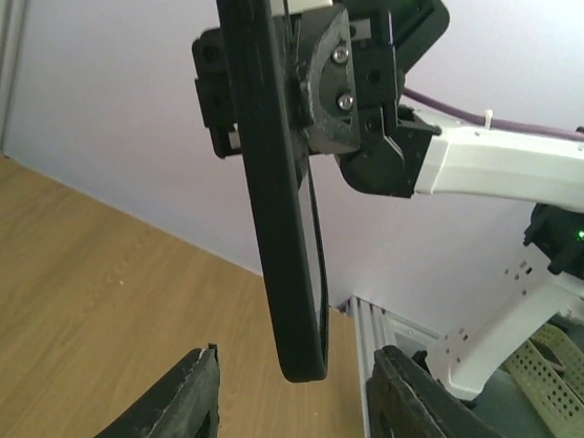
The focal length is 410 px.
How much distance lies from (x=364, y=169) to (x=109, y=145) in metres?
0.567

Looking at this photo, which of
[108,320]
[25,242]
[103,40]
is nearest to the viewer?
[108,320]

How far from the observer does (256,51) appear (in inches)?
3.53

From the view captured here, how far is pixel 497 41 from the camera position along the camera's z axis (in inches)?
23.72

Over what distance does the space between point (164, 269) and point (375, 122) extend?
51.0 cm

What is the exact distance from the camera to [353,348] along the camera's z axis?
704mm

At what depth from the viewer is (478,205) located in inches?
28.69

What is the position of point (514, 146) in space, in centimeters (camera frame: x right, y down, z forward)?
(17.7, -5.8, 32.6)

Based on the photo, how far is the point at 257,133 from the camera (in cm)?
9.4

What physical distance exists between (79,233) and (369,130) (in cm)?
54.6

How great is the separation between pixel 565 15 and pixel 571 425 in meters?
0.685

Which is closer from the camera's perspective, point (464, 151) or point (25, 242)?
point (464, 151)

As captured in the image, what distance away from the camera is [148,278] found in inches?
23.99

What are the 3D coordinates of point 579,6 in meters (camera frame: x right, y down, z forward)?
(0.402, -0.297, 0.574)

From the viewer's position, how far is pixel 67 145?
722mm

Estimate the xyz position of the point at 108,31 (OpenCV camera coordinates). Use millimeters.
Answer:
(-285, -290, 636)

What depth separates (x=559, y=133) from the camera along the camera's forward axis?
36.5cm

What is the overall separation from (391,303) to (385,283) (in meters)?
0.052

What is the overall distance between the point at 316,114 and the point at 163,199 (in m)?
0.652

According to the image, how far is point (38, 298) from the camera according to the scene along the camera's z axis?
49.3 centimetres

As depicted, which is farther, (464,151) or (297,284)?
(464,151)

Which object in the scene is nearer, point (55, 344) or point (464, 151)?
point (464, 151)

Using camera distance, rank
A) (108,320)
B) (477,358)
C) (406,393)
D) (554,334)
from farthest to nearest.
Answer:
(554,334)
(108,320)
(477,358)
(406,393)
